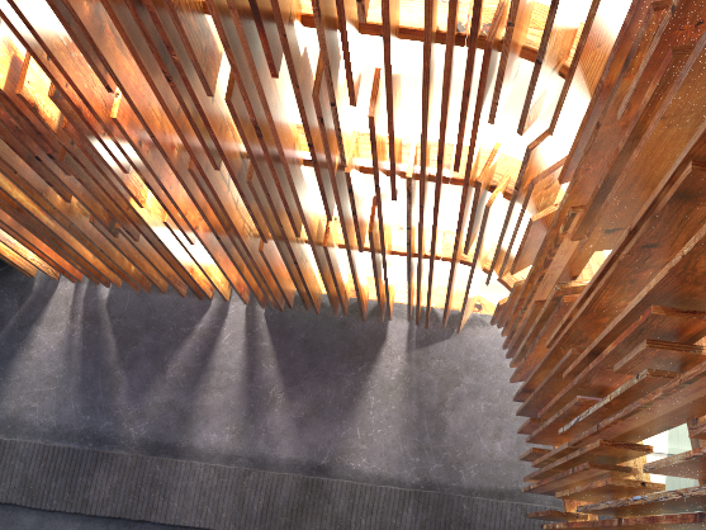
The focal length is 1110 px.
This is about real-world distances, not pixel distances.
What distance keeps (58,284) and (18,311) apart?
0.35 m

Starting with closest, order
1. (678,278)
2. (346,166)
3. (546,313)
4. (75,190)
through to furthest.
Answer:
1. (678,278)
2. (346,166)
3. (546,313)
4. (75,190)

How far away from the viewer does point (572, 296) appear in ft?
15.1

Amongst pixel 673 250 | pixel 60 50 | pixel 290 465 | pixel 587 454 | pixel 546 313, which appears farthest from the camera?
pixel 290 465

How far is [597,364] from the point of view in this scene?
397 cm

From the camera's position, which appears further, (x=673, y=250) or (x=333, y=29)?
(x=333, y=29)

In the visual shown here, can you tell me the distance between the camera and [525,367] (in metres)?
6.46

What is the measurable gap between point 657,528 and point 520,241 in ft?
6.70

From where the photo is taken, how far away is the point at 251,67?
3949 millimetres

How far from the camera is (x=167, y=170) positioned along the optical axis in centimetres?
570

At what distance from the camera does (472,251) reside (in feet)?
23.0

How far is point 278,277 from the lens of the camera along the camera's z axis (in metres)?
7.57

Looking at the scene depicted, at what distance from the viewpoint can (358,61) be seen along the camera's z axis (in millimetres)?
4010

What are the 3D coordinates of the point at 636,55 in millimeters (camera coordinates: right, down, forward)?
(753, -554, 2863)

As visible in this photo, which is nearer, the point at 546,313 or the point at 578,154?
the point at 578,154

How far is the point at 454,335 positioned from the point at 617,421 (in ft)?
15.6

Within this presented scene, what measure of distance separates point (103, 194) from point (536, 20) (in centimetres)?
306

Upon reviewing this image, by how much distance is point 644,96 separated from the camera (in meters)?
2.84

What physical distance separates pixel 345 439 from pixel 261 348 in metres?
0.93

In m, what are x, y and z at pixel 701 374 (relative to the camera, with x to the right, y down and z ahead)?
(0.85, 0.27, 2.68)

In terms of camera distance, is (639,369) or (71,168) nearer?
(639,369)

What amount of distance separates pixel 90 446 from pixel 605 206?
19.3 ft

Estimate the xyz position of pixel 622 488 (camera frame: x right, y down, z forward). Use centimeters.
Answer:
(103, 85, 427)
